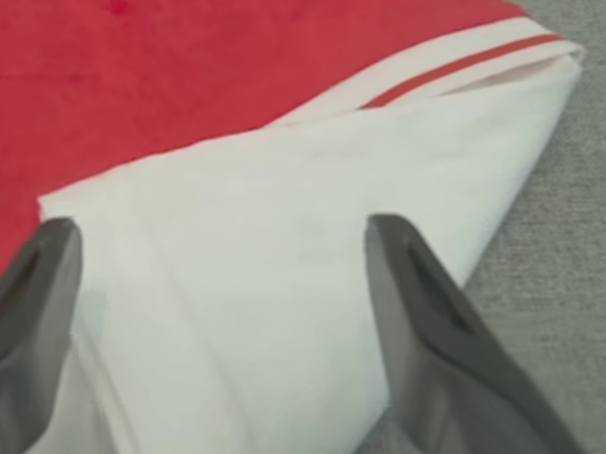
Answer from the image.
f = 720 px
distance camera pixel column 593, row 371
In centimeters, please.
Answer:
13.6 cm
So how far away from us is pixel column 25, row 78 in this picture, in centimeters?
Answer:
13.5 cm
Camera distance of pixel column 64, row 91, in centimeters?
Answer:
13.9 cm
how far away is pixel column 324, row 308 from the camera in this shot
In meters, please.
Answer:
0.124 m
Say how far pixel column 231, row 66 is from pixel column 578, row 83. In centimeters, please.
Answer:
8.1 cm
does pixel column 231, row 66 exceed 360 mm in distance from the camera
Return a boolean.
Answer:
false
